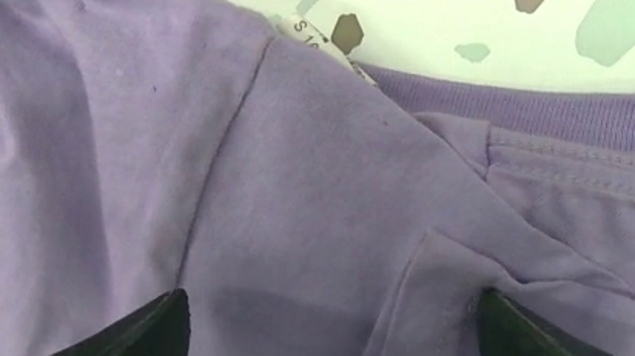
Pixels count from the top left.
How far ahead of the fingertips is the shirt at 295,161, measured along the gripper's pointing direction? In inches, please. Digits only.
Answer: 1.0
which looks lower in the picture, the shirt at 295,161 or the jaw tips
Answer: the jaw tips
